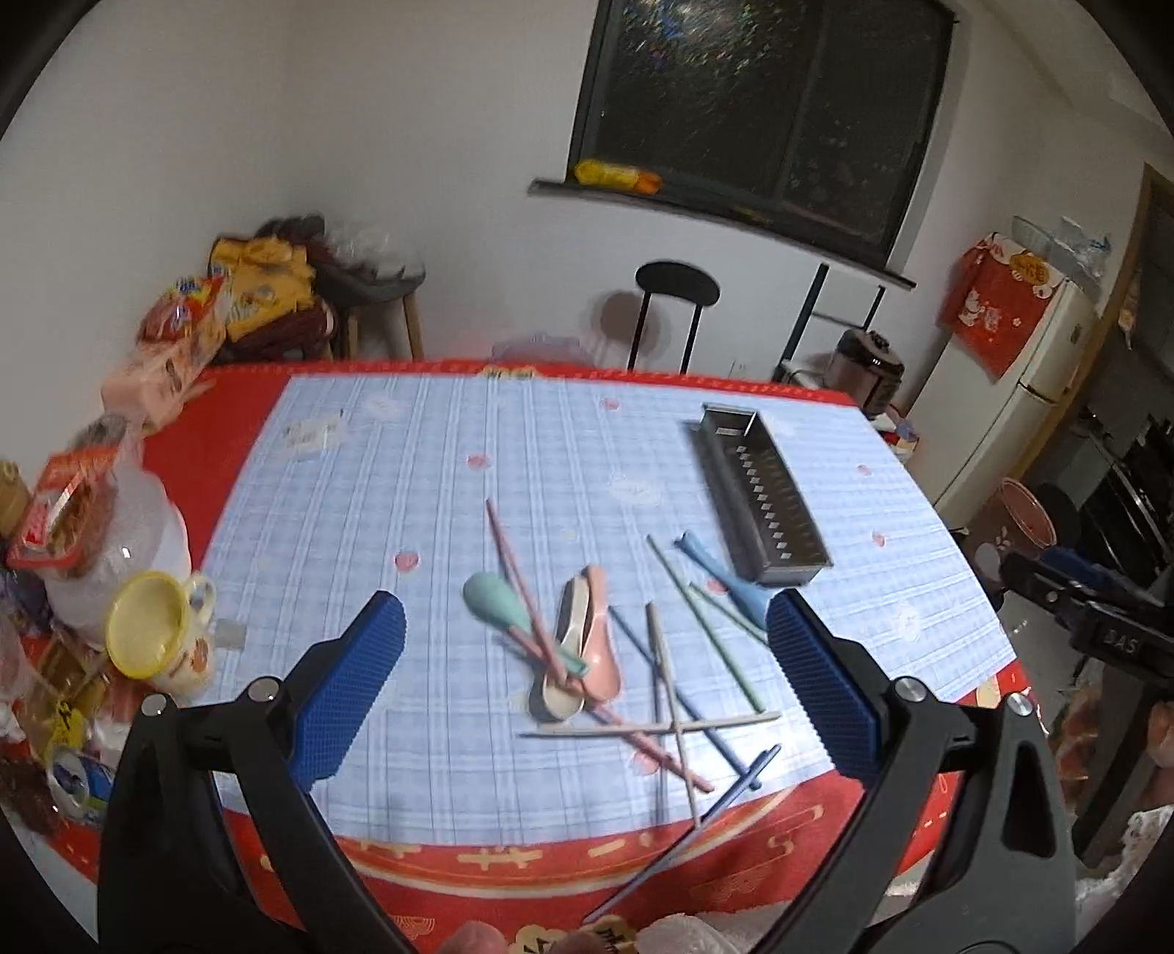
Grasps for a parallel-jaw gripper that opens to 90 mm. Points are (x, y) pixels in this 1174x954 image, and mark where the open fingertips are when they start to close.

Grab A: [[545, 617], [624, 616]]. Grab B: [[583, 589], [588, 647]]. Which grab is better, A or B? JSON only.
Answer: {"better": "A", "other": "too_narrow"}

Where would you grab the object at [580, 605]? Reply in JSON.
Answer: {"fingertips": [[509, 652], [543, 598]]}

